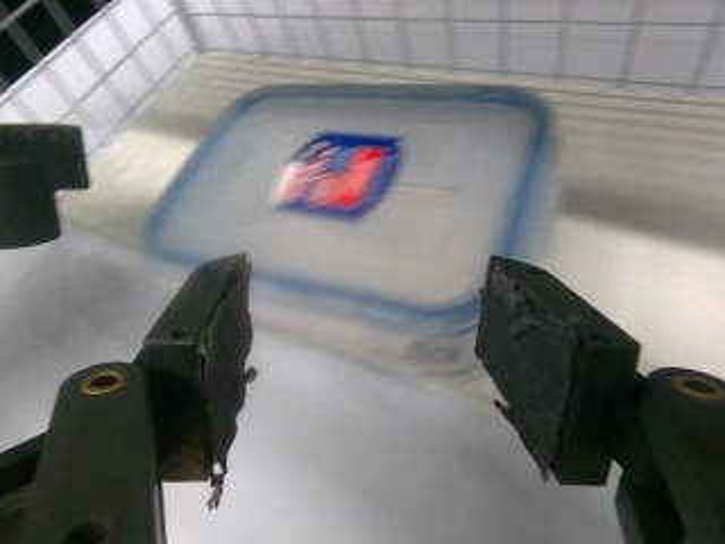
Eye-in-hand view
camera range to the point at x=705, y=289 ... 16.4 centimetres
camera range to the point at x=708, y=41 ... 21.1 centimetres
camera range to the point at x=501, y=495 ... 15.4 centimetres
camera range to the point at x=368, y=361 ... 18.9 centimetres
camera range to the point at x=12, y=209 ... 9.9 centimetres
camera range to the point at x=23, y=361 ... 22.7 centimetres
the point at x=379, y=343 distance to camera ... 17.8 centimetres
